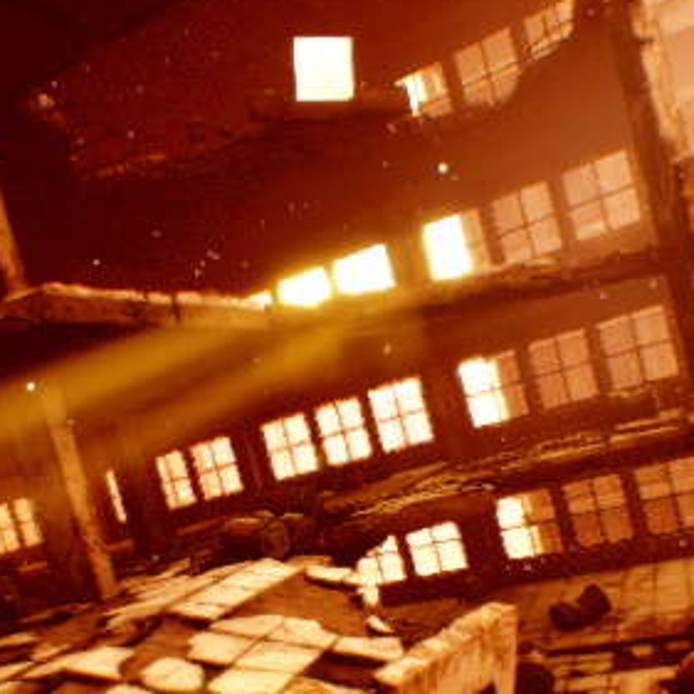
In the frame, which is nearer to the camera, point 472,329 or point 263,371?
point 263,371

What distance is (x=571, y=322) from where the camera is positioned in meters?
16.8

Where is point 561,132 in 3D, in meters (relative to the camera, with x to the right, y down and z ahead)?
(4.04, -3.88, 16.82)

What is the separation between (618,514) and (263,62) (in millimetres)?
20231

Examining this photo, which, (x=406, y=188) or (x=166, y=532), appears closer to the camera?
(x=166, y=532)

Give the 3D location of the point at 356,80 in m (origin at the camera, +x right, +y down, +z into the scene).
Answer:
(0.11, -5.33, 18.21)

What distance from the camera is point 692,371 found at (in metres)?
11.4

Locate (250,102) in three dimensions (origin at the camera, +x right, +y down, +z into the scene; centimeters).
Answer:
(-141, -328, 1203)

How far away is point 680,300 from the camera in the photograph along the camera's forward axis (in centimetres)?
1150

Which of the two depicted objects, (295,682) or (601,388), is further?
(601,388)

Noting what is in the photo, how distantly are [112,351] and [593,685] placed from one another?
7.68m

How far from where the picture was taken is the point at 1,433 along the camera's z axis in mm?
12327

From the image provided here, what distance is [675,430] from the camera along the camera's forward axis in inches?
455

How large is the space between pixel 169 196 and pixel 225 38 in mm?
3809

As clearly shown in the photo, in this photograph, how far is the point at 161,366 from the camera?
1062cm

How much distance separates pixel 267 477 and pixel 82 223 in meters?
8.07

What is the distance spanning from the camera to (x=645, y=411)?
15652mm

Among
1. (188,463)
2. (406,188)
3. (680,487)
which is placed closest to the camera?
(406,188)

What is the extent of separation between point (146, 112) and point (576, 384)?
18569 mm

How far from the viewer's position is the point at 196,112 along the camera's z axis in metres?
18.2

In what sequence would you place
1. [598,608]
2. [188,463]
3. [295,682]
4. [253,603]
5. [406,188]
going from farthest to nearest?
[188,463]
[406,188]
[598,608]
[253,603]
[295,682]

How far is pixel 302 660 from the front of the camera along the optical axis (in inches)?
215

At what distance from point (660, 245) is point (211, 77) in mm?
9822
